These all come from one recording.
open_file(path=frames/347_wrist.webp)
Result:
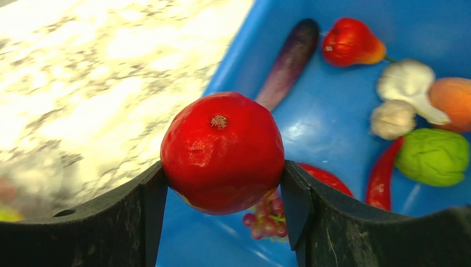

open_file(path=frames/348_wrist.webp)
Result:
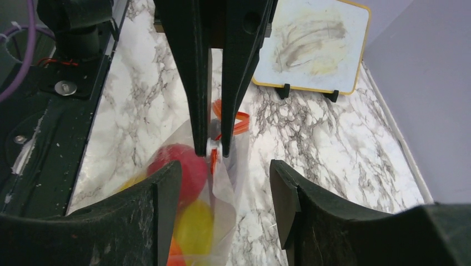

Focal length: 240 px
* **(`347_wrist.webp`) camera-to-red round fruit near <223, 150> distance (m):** 0.111
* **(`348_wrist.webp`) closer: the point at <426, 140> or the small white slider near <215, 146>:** small white slider near <215, 146>
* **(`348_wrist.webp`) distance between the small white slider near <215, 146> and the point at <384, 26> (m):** 0.854
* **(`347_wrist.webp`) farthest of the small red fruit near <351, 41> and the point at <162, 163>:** small red fruit near <351, 41>
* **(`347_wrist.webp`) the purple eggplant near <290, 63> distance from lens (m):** 0.311
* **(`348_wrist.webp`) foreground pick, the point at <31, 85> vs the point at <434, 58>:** point at <31, 85>
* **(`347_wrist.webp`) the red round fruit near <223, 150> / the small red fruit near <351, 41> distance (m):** 0.255
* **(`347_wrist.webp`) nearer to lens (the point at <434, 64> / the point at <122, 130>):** point at <434, 64>
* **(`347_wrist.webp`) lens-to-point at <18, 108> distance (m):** 0.439
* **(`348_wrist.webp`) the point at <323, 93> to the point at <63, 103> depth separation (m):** 0.251
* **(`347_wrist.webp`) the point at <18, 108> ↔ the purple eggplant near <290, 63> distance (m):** 0.492
